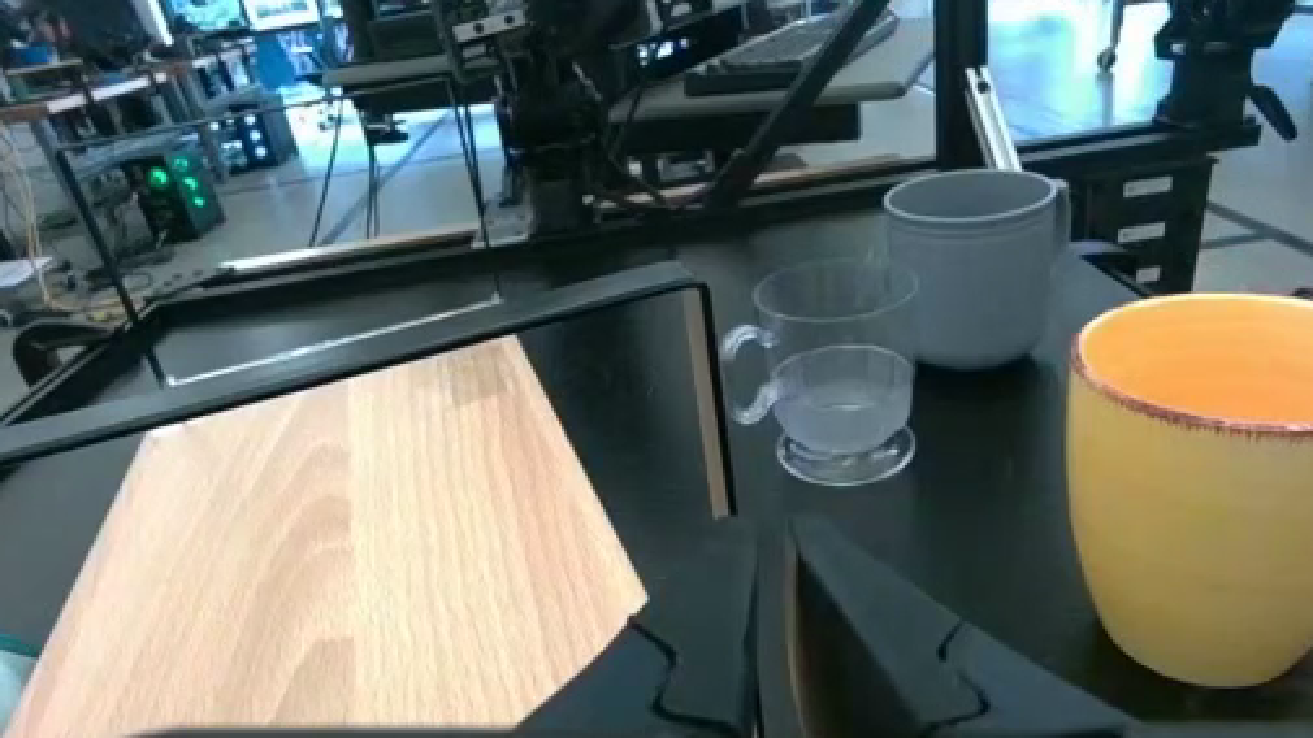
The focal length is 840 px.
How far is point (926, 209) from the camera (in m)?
0.47
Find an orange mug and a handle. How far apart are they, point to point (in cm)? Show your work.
Orange mug: pixel (1192, 500), depth ≈ 22.6 cm
Handle: pixel (747, 414), depth ≈ 39.0 cm
Offset across the image ≈ 11.2 cm
Depth offset = 39.0 − 22.6 = 16.4 cm
Distance = √(offset across the image² + depth offset²) = √(11.2² + 16.4²) = 19.9 cm
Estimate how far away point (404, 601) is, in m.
0.29
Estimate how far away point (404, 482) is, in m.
0.36
